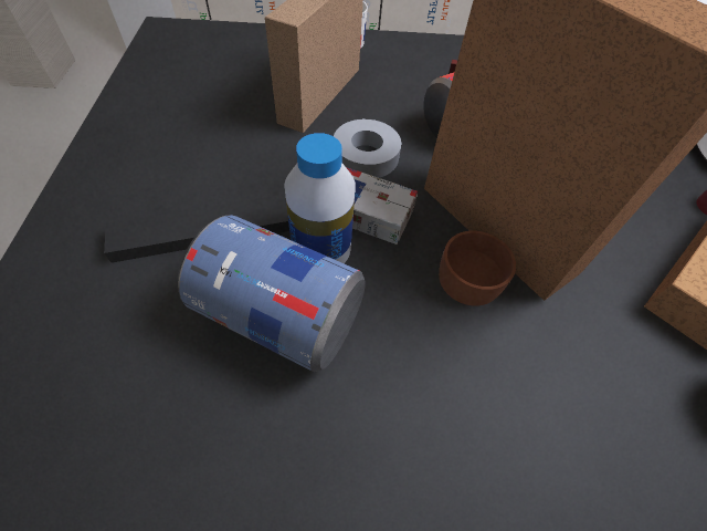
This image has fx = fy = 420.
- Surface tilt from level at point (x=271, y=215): 0 deg
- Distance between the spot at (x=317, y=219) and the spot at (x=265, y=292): 2.7 inches
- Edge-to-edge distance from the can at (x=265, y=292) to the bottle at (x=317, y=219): 0.4 inches
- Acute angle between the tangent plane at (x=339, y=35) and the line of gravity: 0 deg
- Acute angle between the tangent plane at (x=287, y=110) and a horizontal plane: 90 deg
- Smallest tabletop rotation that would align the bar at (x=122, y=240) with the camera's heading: 70 deg
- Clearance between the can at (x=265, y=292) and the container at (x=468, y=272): 2.8 inches
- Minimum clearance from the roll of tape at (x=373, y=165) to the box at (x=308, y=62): 1.5 inches
